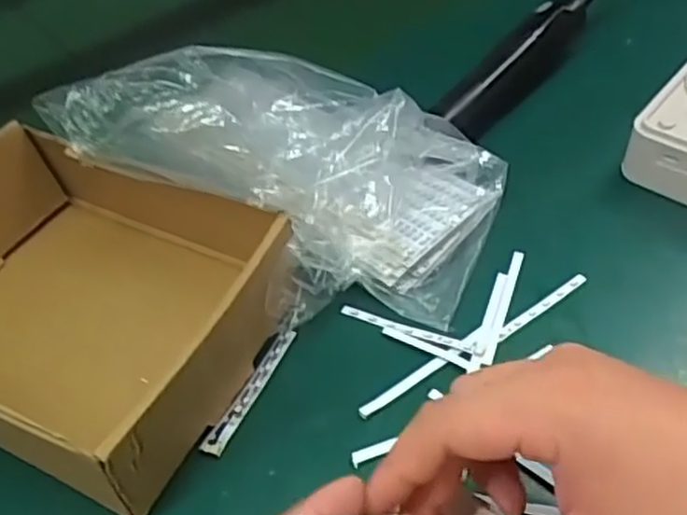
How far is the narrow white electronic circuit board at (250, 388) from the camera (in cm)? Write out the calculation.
Opposite edges: (288, 331), (208, 454)
Physical size: about 8.3 cm
Apparent size = sqrt((288 - 208)^2 + (454 - 331)^2) = 147 px
Focal length: about 740 px
Distance from the camera = focal length * physical size / apparent size = 740 * 8.3 / 147 = 41.8 cm
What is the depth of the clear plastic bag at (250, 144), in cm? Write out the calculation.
Opposite edges: (78, 81), (448, 329)
Physical size: about 28.3 cm
Apparent size = sqrt((448 - 78)^2 + (329 - 81)^2) = 445 px
Distance from the camera = focal length * physical size / apparent size = 740 * 28.3 / 445 = 47.1 cm
